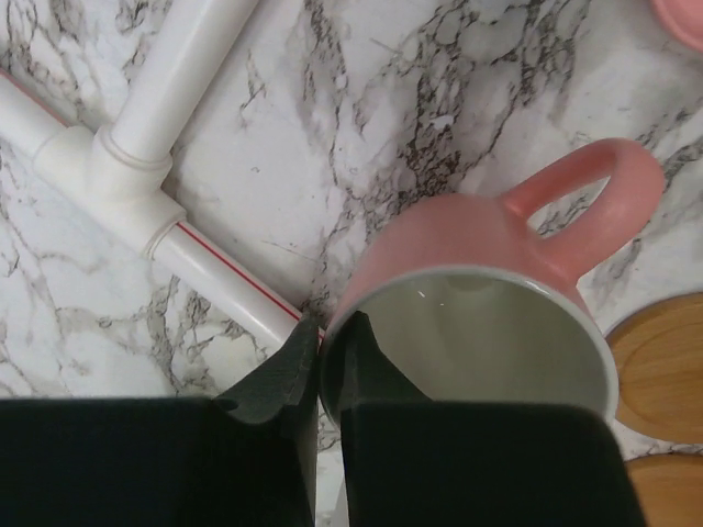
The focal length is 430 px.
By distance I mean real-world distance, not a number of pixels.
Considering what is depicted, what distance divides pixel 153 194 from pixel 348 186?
9.7cm

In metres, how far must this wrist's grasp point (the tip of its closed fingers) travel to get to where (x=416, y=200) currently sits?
0.083

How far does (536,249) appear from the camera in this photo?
0.119 metres

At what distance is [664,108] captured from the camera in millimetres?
165

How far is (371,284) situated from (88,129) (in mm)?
198

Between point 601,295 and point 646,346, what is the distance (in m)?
0.034

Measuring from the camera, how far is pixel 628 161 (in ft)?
0.351

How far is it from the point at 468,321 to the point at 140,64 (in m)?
0.194

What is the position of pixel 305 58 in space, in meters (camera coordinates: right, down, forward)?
(-0.021, -0.091, 0.185)

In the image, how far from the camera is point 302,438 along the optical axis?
76mm

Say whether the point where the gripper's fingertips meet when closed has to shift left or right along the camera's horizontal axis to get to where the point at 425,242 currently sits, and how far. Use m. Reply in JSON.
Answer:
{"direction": "right", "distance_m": 0.027}

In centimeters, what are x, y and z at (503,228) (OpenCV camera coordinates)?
(4.3, -1.2, 12.5)

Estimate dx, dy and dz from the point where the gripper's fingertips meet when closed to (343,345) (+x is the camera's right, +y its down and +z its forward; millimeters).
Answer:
(3, 3, -26)

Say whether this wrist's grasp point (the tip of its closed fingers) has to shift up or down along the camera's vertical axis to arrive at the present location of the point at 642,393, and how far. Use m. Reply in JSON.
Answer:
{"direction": "down", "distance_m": 0.045}

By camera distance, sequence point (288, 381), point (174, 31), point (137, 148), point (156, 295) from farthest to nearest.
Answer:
1. point (156, 295)
2. point (137, 148)
3. point (174, 31)
4. point (288, 381)

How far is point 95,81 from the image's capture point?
212 mm

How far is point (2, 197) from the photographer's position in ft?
0.857

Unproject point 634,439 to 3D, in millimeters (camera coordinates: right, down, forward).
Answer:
(158, 97, 240)

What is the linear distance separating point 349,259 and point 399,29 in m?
0.109

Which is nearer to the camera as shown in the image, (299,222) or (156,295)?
(299,222)

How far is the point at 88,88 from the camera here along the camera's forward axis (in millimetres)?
214

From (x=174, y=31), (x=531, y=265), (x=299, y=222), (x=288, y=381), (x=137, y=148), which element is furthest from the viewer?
(x=299, y=222)

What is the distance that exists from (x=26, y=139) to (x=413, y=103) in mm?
182

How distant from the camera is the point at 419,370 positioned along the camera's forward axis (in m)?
0.175

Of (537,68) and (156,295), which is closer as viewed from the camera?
(537,68)

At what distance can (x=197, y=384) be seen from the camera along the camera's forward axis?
11.92 inches

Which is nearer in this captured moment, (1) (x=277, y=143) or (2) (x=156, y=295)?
(1) (x=277, y=143)
